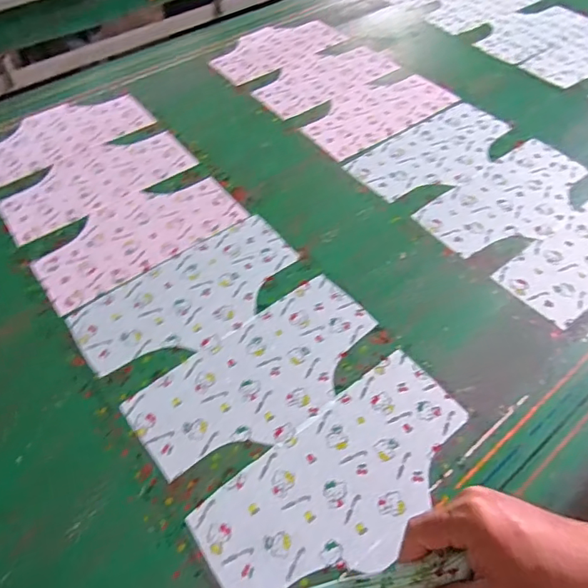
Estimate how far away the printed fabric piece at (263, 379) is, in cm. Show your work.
Endpoints: (151, 456), (367, 313)
Physical size: about 32.9 cm
Apparent size = sqrt((367 - 151)^2 + (456 - 313)^2) = 259 px
Focal length: about 490 px
Distance = focal length * physical size / apparent size = 490 * 32.9 / 259 = 62.2 cm
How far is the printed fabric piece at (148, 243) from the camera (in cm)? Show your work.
Endpoints: (41, 284), (222, 187)
Physical size: about 32.7 cm
Apparent size = sqrt((222 - 41)^2 + (284 - 187)^2) = 205 px
Distance = focal length * physical size / apparent size = 490 * 32.7 / 205 = 78.2 cm
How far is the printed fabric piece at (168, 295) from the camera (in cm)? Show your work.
Endpoints: (85, 360), (290, 247)
Physical size: about 33.3 cm
Apparent size = sqrt((290 - 85)^2 + (360 - 247)^2) = 234 px
Distance = focal length * physical size / apparent size = 490 * 33.3 / 234 = 69.7 cm
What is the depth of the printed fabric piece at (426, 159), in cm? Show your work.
Endpoints: (371, 190), (502, 121)
Physical size: about 26.9 cm
Apparent size = sqrt((502 - 371)^2 + (190 - 121)^2) = 148 px
Distance = focal length * physical size / apparent size = 490 * 26.9 / 148 = 89.1 cm
